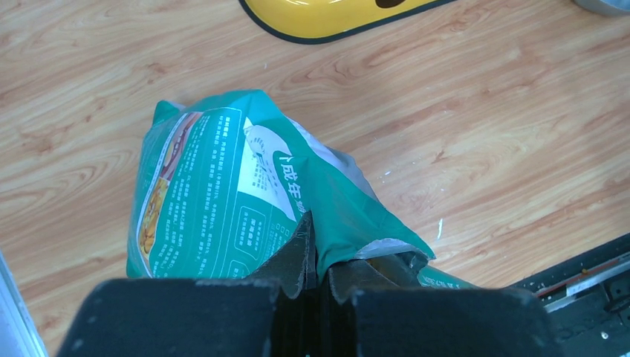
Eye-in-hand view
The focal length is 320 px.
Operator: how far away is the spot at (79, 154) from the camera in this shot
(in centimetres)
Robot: 42.7cm
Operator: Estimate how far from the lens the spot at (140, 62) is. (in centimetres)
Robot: 42.8cm
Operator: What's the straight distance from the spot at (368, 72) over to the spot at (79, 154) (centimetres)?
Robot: 40.5cm
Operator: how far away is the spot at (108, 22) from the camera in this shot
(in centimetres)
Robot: 42.6cm
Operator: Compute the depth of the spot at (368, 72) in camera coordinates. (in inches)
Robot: 17.2in
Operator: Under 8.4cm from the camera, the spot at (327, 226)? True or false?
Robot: false
